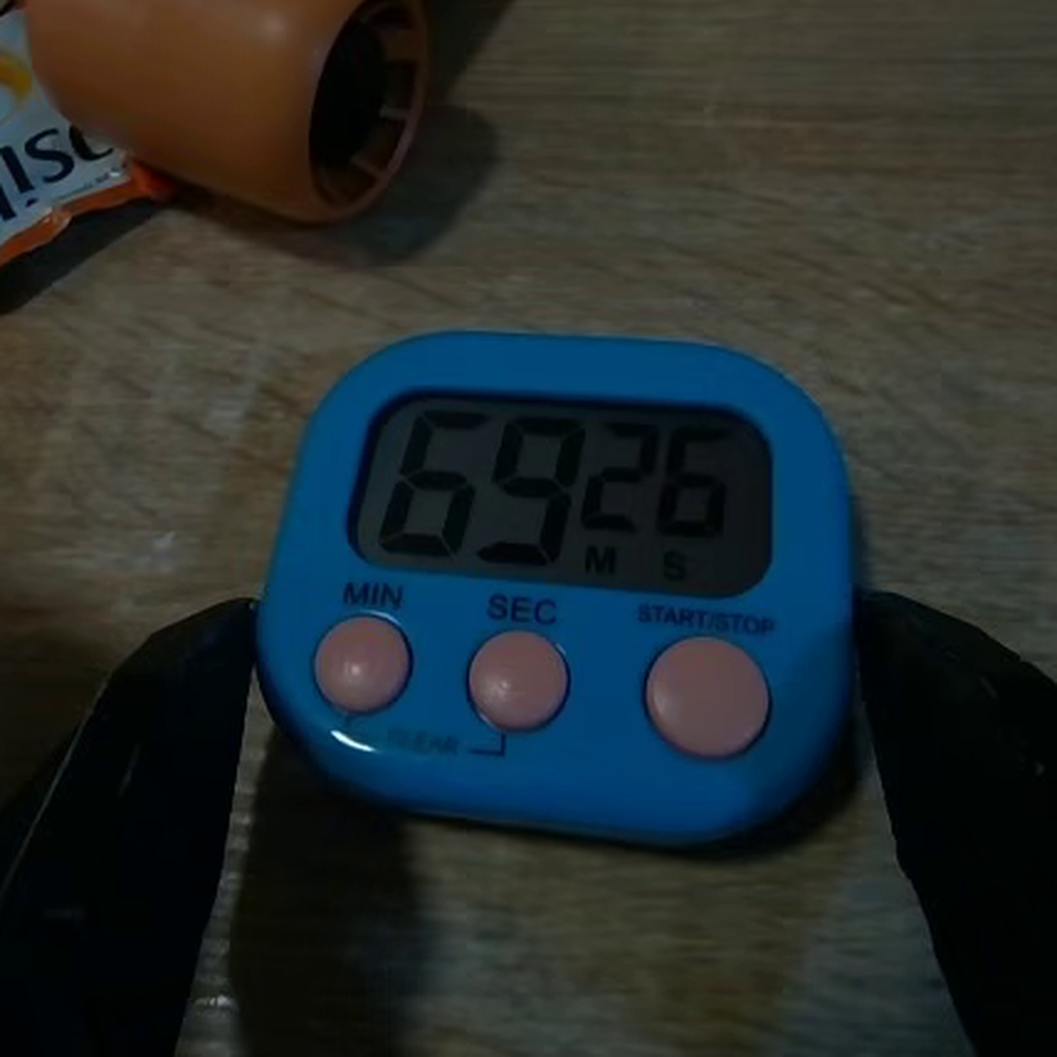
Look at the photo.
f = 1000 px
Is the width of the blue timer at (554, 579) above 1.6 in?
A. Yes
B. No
A.

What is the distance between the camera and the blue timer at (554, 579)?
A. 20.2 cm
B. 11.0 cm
B.

